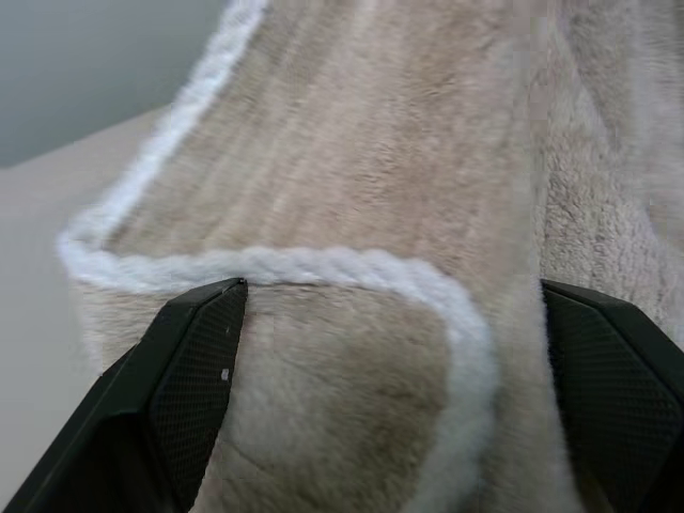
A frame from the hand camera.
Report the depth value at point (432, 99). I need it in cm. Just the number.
10.0
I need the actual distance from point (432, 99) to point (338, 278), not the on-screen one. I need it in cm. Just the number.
4.8
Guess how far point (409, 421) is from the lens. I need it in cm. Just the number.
7.9
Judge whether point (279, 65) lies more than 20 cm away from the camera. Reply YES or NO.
NO.
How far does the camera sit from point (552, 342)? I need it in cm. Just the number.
8.3
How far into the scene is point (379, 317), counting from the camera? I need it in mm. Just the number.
87
